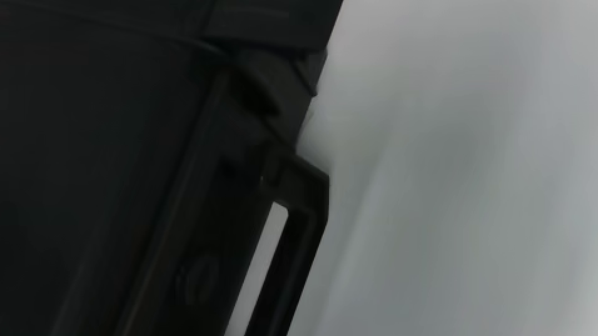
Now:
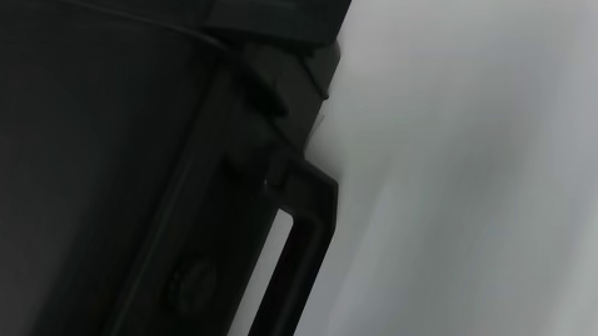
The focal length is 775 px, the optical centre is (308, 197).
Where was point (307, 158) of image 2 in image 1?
[298, 152]
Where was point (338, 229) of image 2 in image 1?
[330, 220]
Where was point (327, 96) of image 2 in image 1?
[315, 94]
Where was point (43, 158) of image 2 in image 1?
[56, 163]
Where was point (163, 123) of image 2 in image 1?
[167, 127]
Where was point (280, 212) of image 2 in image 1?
[276, 206]
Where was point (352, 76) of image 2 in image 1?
[339, 74]
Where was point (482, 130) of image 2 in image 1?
[463, 122]
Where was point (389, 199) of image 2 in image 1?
[378, 189]
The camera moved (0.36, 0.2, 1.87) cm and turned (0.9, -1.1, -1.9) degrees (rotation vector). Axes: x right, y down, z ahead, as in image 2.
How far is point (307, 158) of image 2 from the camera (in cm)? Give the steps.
Match in image 1: (298, 152)
Lens distortion: small
With the camera's turn undone = (298, 152) rotated by (-0.9, 1.1, 1.9) degrees = (314, 164)
Disparity in x = 314 - 307 = 7 px, too small to triangulate
Depth ≈ 34.0 cm
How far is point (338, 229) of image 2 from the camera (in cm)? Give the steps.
Match in image 1: (330, 220)
Lens distortion: small
With the camera's turn undone = (330, 220) rotated by (-0.9, 1.1, 1.9) degrees = (344, 233)
Disparity in x = 344 - 338 = 6 px, too small to triangulate
Depth ≈ 32.9 cm
